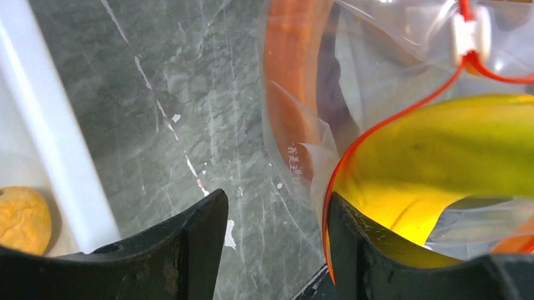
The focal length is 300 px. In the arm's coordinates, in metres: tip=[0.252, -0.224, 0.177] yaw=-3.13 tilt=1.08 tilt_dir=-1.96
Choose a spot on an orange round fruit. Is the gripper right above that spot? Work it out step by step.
Orange round fruit: at (23, 217)
Going straight down, the gripper lands at: (178, 185)
Gap right in the picture: about -0.108 m
Gap up in the picture: about -0.018 m
Picture right, in the arm's axes = (cos(yaw), sin(yaw)) = (cos(-3.13), sin(-3.13)) = (-1.000, -0.012)
Picture up, in the arm's axes = (-sin(yaw), cos(yaw)) = (0.012, -1.000)
Move = gap right * picture right + gap up * picture up = -0.108 * (-1.000, -0.012) + (-0.018) * (0.012, -1.000) = (0.108, 0.019) m
Target = tip + move = (0.252, -0.224) + (0.108, 0.019) = (0.360, -0.205) m
Length of the move = sqrt(0.108^2 + 0.019^2) = 0.110 m
Lined up (within 0.02 m)? 0.110 >= 0.02, so no
